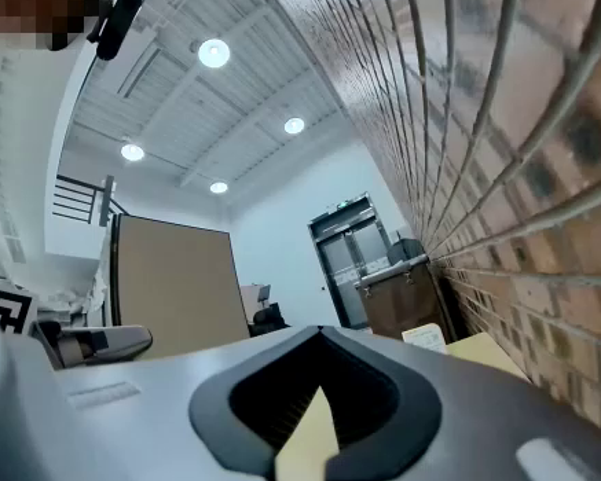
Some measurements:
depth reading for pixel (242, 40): 2.98 m
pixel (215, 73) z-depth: 3.47 m
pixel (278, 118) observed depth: 5.06 m
